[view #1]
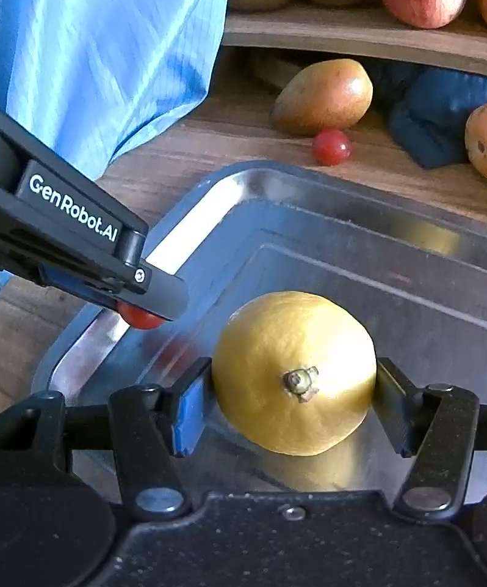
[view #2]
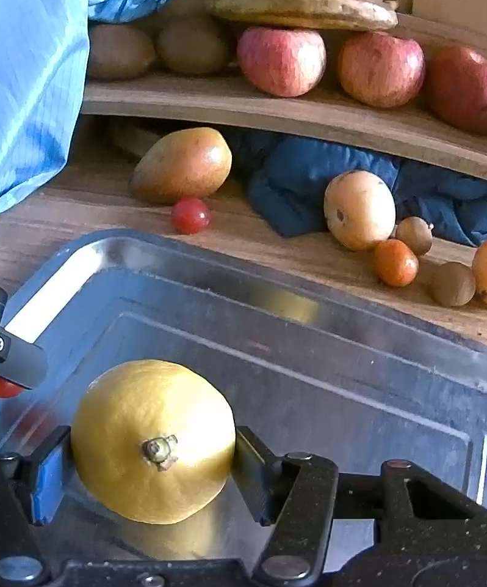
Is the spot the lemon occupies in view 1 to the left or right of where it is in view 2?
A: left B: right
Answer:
B: right
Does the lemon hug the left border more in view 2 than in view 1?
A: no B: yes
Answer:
B: yes
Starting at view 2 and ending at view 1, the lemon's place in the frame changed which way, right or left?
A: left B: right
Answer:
B: right
